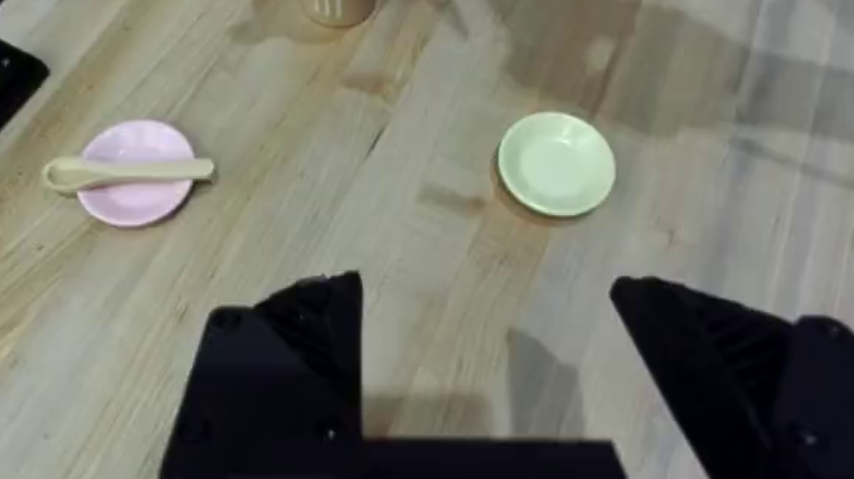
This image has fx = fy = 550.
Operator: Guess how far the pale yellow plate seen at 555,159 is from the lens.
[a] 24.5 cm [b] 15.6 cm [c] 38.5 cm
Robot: c
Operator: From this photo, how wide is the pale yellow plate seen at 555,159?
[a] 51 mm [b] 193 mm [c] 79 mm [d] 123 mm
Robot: c
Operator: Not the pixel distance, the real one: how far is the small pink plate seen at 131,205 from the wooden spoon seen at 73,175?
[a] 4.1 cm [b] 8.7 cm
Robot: a
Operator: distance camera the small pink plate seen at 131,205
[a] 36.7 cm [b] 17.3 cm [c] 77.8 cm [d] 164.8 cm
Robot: a
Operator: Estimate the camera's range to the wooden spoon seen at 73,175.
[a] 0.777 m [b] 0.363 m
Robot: b
